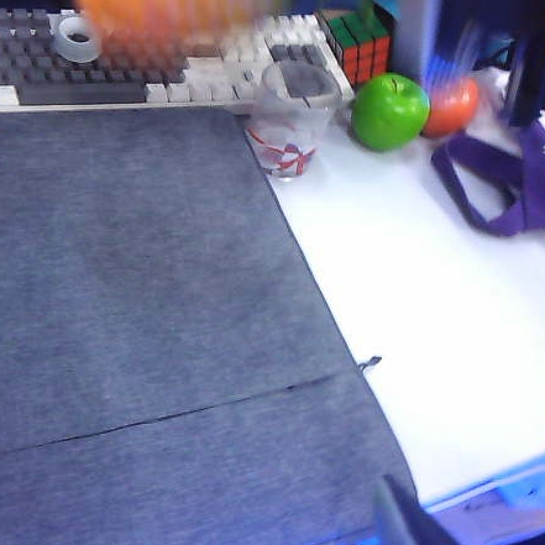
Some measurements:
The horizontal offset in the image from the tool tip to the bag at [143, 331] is 4.4 centimetres to the left.
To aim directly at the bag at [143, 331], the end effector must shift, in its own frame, down.
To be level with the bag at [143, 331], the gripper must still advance 26.2 centimetres.
